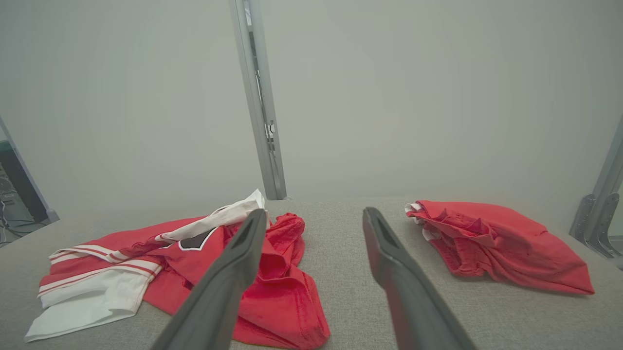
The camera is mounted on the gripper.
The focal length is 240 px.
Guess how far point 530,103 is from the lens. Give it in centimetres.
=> ~62.7 centimetres.
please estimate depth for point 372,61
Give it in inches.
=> ~25.5 inches.
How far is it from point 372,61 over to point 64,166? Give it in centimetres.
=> ~115.3 centimetres.
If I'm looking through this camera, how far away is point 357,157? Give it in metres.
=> ~0.754 metres.
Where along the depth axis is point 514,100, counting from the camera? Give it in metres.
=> ~0.630 metres.
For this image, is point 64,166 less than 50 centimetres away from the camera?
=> Nope.
